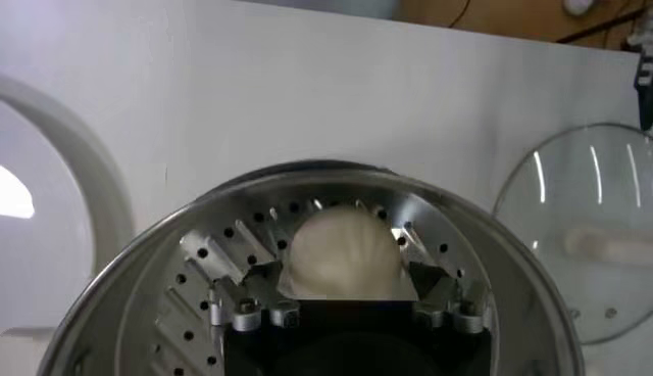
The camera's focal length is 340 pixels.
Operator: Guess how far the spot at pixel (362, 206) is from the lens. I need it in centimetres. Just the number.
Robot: 23.9
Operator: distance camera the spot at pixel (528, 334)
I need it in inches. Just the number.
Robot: 9.0
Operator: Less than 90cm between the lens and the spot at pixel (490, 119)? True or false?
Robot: True
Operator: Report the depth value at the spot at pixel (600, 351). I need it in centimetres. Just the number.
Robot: 45.6
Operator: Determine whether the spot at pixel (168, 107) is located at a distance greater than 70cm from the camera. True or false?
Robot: False
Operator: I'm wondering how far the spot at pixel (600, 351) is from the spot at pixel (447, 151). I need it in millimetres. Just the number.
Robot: 360
